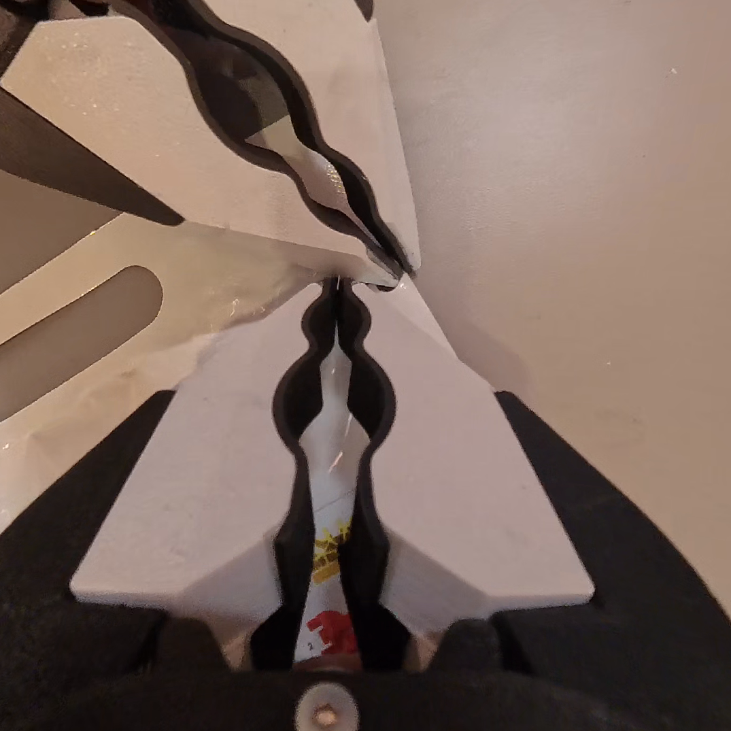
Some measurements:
distance from camera to pixel [290, 172], in cm? Roughly is fine. Number only.
12
How much more remote from the camera is pixel [218, 336] than pixel [188, 407], in cm? Roughly is fine. Number only.
7
Pixel [389, 377] is how far from the camera, in cm? Roughly is fine. Number only.
10
Which one is less deep in the scene, pixel [600, 78] or pixel [517, 595]?
pixel [517, 595]
What's the depth to pixel [494, 480], in cm? Roughly is fine. Number only.
8
